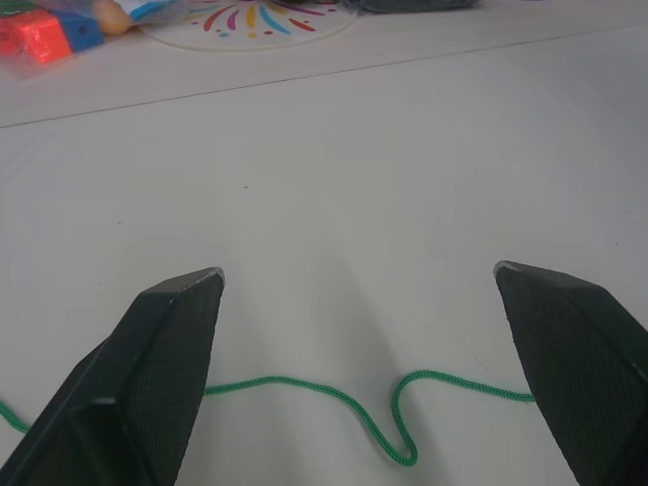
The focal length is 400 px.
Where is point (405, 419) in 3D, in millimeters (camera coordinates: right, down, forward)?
(30, 65, 143)

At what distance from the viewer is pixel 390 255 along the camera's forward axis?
0.197 m

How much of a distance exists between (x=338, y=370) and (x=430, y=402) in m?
0.036

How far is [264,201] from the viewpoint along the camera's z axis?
0.223 m

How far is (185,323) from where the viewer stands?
0.076 m

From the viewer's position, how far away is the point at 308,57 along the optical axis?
0.363m

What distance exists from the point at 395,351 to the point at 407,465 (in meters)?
0.042

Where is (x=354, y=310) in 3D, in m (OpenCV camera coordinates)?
(0.014, 0.030, 0.175)

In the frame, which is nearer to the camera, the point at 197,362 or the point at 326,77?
the point at 197,362

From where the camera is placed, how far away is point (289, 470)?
0.433 ft

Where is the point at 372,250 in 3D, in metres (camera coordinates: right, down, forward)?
(0.024, 0.005, 0.199)

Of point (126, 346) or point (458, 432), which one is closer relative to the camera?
point (126, 346)

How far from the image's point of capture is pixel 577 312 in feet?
0.229

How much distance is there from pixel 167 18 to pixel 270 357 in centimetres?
35.4

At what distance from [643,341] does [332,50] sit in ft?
1.210

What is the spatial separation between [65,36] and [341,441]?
377 millimetres

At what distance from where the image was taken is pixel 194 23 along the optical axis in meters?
0.385

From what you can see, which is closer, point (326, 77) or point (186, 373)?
point (186, 373)

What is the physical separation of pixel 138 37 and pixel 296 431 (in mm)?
397

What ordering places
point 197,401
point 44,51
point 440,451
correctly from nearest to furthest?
point 197,401
point 440,451
point 44,51

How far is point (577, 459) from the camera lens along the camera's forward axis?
0.232ft

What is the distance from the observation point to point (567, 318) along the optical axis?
7.2 centimetres

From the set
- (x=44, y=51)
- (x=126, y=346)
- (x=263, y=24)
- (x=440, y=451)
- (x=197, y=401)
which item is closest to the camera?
(x=126, y=346)
